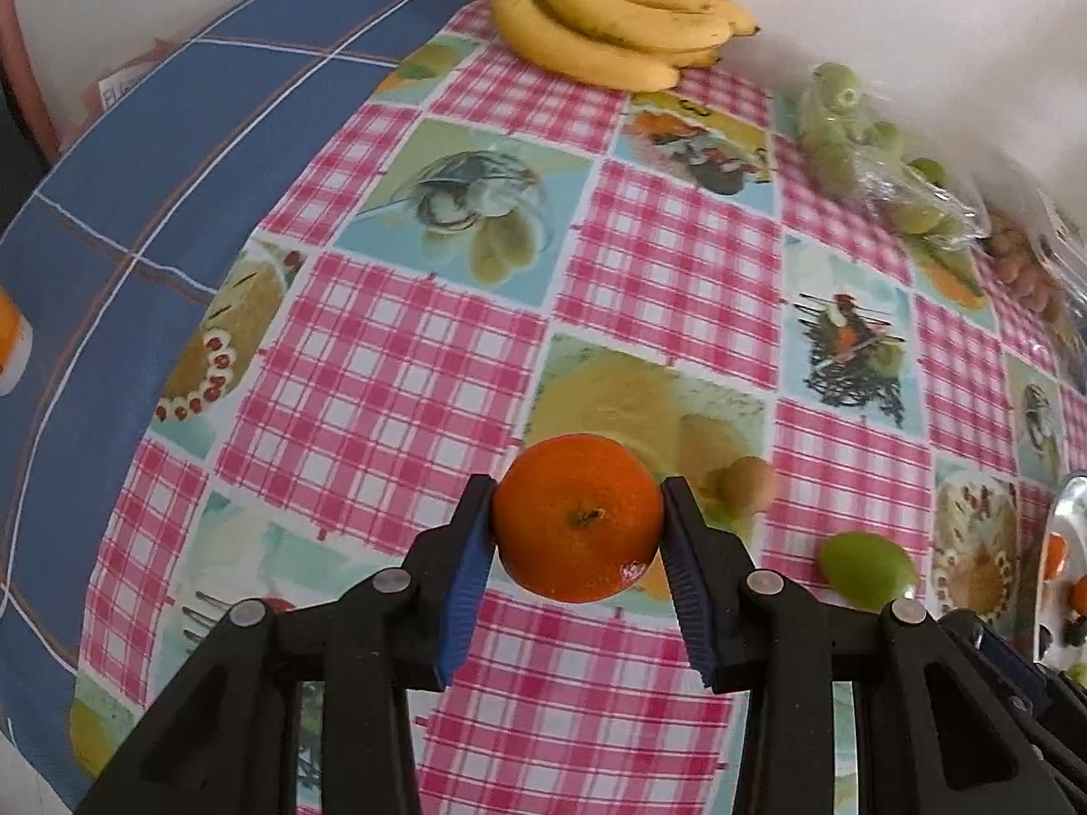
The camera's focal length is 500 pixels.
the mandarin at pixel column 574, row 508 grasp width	3.7 centimeters
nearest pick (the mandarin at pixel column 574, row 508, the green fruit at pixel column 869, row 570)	the mandarin
